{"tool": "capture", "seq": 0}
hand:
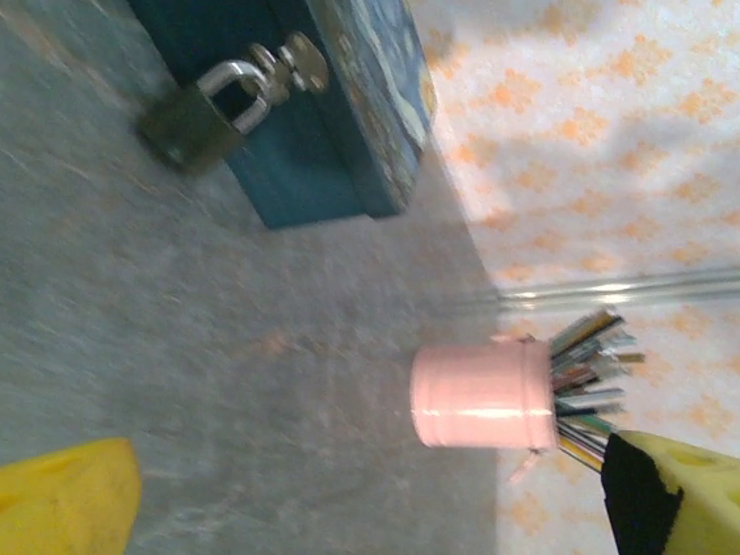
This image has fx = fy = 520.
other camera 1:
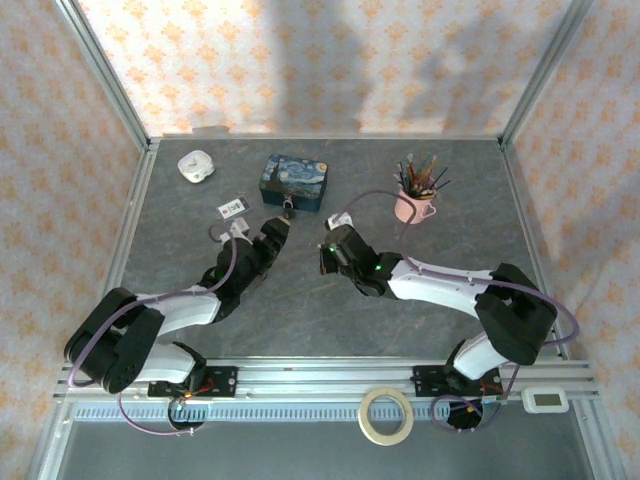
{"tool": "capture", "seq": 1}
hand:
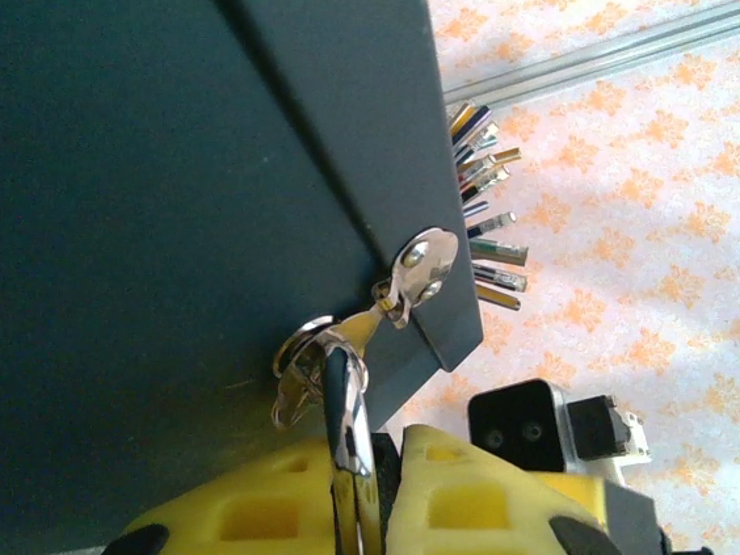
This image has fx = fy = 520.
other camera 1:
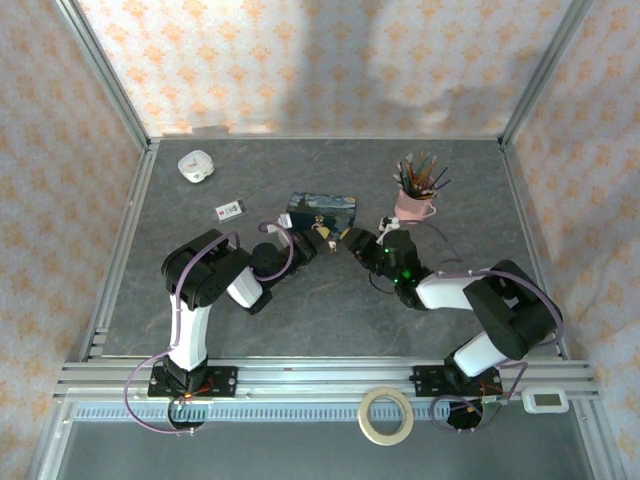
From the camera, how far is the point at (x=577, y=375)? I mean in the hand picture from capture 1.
0.664 m from the camera.
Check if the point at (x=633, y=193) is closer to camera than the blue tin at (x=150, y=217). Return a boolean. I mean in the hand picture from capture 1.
false
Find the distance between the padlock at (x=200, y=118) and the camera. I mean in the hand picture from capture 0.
Around 0.199 m.
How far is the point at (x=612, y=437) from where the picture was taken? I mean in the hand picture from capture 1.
Close to 0.203 m.
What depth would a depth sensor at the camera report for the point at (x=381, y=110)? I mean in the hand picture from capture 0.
The point at (x=381, y=110) sits about 0.236 m away.
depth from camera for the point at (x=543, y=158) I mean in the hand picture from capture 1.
The point at (x=543, y=158) sits about 0.737 m away.
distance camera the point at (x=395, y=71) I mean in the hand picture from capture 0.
Around 0.262 m.
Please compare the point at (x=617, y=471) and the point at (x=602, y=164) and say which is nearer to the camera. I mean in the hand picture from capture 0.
That's the point at (x=617, y=471).
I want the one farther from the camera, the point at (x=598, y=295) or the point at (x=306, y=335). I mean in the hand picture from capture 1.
The farther one is the point at (x=598, y=295).
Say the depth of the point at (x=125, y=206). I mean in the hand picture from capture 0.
Around 0.192 m.
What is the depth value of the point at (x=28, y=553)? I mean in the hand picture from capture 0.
It's roughly 0.066 m from the lens.
